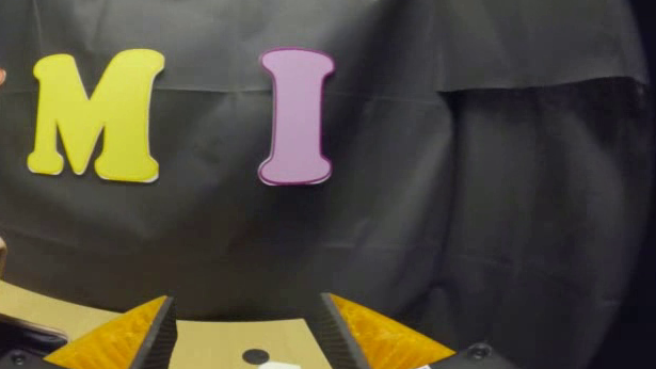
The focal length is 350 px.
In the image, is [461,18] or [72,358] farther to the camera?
[461,18]

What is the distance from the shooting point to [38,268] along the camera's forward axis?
55.6cm

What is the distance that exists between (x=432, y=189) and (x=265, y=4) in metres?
0.664

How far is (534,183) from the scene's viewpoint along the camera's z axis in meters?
0.711

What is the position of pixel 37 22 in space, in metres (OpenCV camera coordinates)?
(-0.705, -0.453, 0.500)

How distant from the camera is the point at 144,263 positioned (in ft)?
2.083

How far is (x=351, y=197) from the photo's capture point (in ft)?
2.537

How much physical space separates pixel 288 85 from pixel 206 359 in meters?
0.655

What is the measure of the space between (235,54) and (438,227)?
0.719 meters

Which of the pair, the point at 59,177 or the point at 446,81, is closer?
the point at 59,177

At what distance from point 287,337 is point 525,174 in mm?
703

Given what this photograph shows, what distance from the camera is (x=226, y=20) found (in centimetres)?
63.6

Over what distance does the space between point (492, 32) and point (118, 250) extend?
1102 mm

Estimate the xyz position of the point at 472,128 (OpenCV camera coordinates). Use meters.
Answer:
(0.406, -0.159, 0.854)

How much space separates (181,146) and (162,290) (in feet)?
1.234

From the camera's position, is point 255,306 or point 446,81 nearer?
point 255,306

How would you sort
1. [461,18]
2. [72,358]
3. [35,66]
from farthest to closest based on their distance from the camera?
[461,18], [35,66], [72,358]

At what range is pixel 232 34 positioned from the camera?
25.17 inches

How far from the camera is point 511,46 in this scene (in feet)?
2.300

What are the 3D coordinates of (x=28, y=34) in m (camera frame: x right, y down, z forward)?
(-0.731, -0.418, 0.497)

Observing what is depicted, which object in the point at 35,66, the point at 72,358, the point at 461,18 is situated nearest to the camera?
the point at 72,358

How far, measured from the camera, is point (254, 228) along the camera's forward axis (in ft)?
2.288

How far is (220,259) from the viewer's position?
0.688 meters
